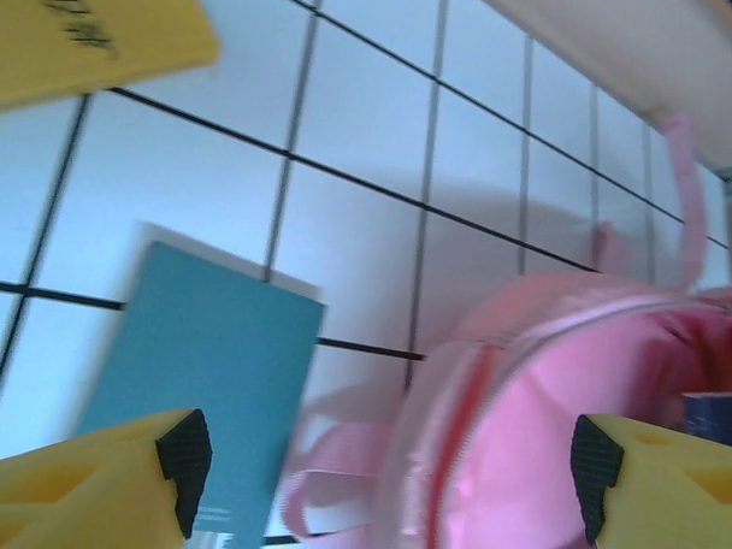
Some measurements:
Q: Along the camera's axes (x right, y up, z backward), how many centimetres is the dark blue book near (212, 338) from the gripper's fingertips in x, in y, and in z? Make each value positive if it lies on that axis's positive side of the fingertips.
A: [-8.0, -0.1, -12.4]
